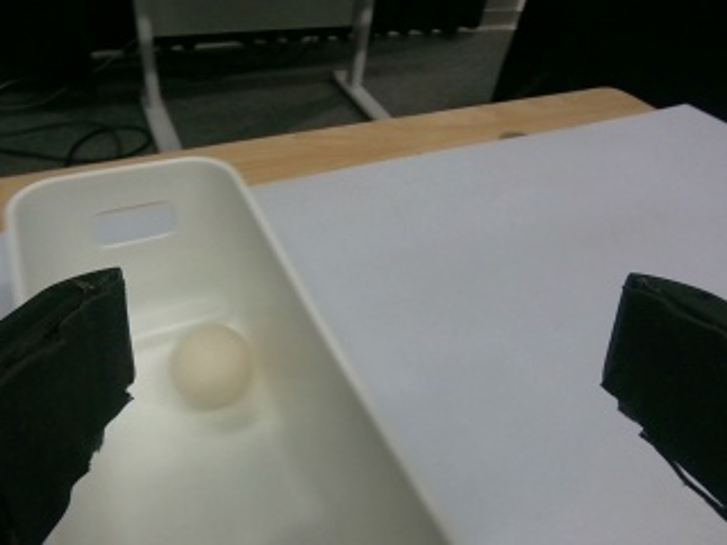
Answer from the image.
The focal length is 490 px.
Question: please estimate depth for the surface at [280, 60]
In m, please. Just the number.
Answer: 2.103

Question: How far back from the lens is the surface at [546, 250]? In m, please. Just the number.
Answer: 0.384

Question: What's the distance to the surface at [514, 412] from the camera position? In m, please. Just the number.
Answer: 0.276

